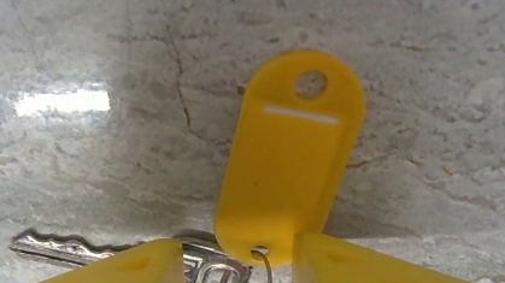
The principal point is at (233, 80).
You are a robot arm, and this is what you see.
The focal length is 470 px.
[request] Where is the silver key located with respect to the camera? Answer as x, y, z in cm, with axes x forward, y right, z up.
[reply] (10.5, -3.9, -3.7)
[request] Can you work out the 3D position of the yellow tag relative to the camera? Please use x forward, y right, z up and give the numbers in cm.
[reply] (8.8, 1.1, -1.4)
